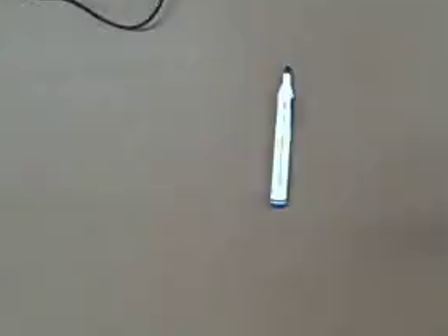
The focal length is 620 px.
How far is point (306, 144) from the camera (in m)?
0.611
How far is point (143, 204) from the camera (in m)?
0.624
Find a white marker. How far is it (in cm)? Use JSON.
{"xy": [285, 95], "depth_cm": 60.1}
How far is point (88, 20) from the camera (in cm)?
60.6
